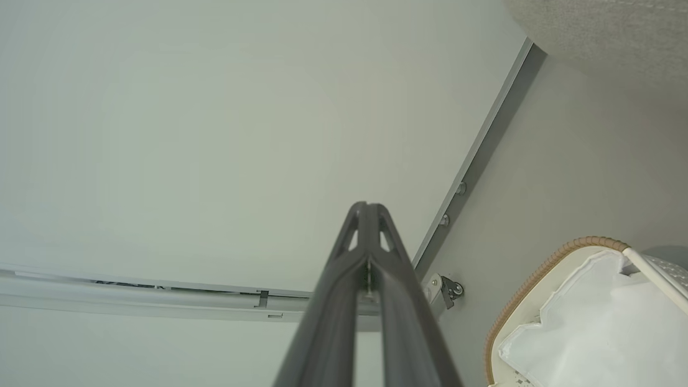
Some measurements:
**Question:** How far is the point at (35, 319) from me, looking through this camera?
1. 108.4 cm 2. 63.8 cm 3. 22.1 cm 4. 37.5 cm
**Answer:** 2

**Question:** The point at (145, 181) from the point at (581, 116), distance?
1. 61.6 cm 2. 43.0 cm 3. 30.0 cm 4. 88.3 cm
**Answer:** 4

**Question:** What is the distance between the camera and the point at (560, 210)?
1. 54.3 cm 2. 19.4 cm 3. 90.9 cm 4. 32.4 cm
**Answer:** 1

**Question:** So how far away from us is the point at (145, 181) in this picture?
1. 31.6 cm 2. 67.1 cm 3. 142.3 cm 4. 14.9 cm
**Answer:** 2

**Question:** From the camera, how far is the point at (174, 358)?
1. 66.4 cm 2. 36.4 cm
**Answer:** 1

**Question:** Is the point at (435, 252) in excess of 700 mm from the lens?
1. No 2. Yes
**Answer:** 2

